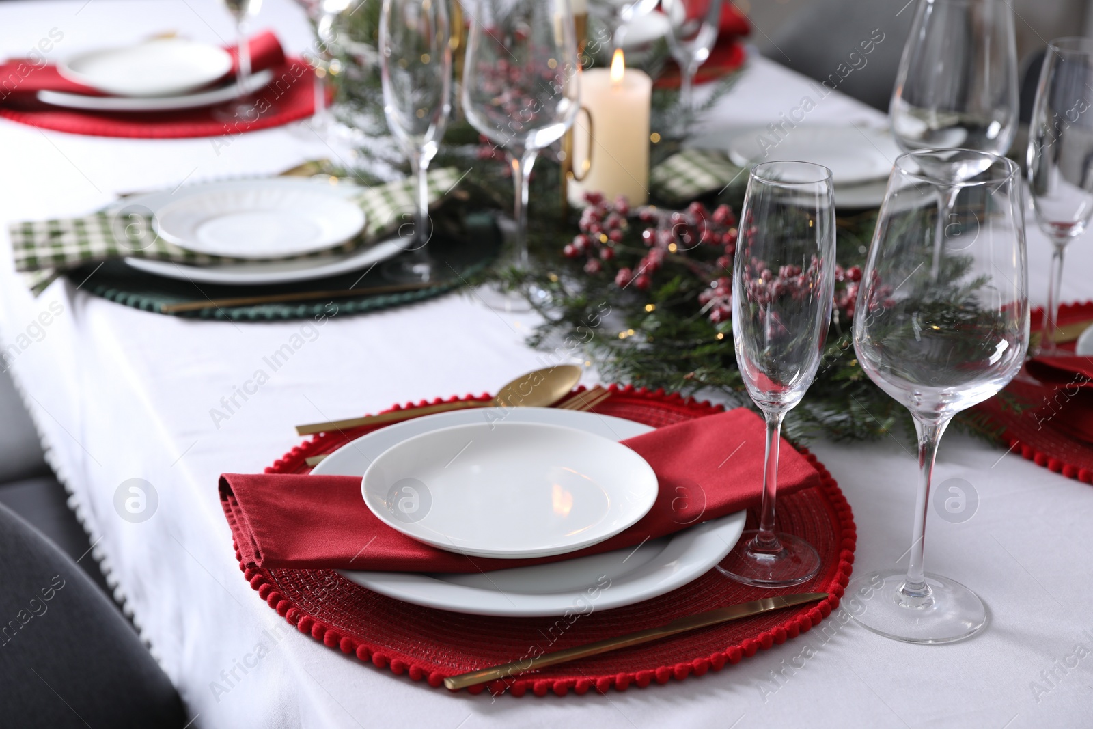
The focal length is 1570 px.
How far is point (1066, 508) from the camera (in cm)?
106.1
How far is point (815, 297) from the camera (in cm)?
91.5
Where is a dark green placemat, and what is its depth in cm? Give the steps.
Pixel: (165, 292)
Endpoints: (70, 279), (496, 253)
Span in the image = √((496 − 70)² + (279 − 253)²) = 427 px
Actual span ≈ 37.9 cm
Distance from the camera = focal length × actual span ÷ span in the image = 1570 × 37.9 ÷ 427 = 139.4 cm
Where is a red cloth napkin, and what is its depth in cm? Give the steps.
Pixel: (369, 543)
Endpoints: (233, 535), (810, 464)
Span in the image = √((810 − 233)² + (535 − 464)²) = 581 px
Actual span ≈ 36.3 cm
Distance from the camera = focal length × actual span ÷ span in the image = 1570 × 36.3 ÷ 581 = 98.1 cm
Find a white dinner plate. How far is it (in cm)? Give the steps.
Pixel: (544, 579)
Endpoints: (311, 473), (712, 568)
Span in the image = √((712 − 311)² + (568 − 473)²) = 412 px
Actual span ≈ 24.6 cm
Distance from the camera = focal length × actual span ÷ span in the image = 1570 × 24.6 ÷ 412 = 93.7 cm
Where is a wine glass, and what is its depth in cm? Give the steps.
Pixel: (939, 342)
Endpoints: (912, 639), (956, 149)
Span in the image = √((956 − 912)² + (639 − 149)²) = 492 px
Actual span ≈ 28.3 cm
Distance from the camera = focal length × actual span ÷ span in the image = 1570 × 28.3 ÷ 492 = 90.3 cm
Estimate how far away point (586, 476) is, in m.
1.025
